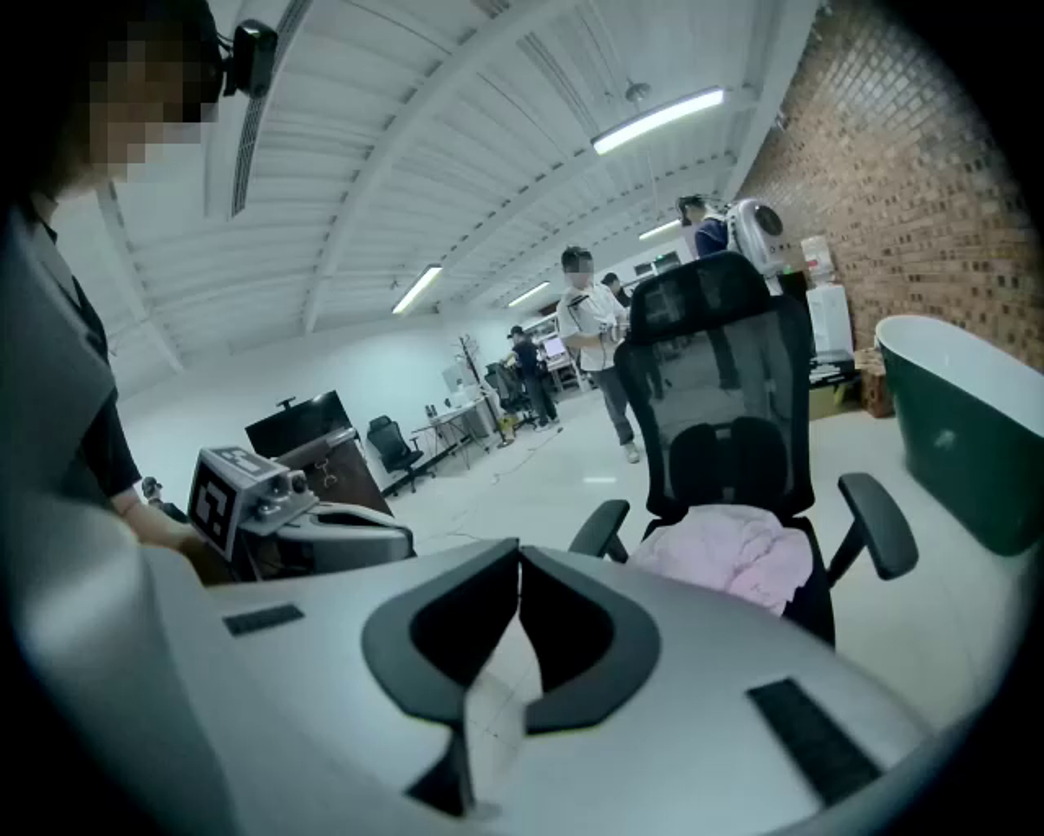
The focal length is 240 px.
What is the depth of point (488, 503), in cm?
221.6
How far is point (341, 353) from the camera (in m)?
3.30
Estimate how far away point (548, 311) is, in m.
5.34
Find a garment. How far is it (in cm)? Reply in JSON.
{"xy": [592, 312], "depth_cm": 154.8}
